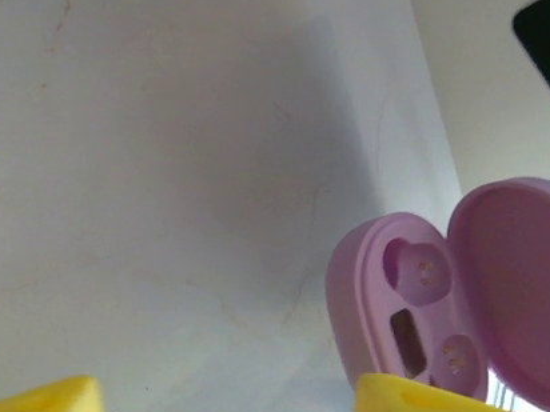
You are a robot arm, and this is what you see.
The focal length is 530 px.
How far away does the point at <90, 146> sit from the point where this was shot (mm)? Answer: The depth is 151mm.
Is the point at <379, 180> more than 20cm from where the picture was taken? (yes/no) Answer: yes
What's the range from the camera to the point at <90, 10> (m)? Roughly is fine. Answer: Maybe 0.16m.
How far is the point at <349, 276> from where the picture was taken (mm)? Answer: Estimated at 140mm.
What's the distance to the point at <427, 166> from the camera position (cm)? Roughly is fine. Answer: I'd estimate 53cm.
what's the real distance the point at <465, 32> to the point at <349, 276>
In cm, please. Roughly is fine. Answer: They're about 62cm apart.
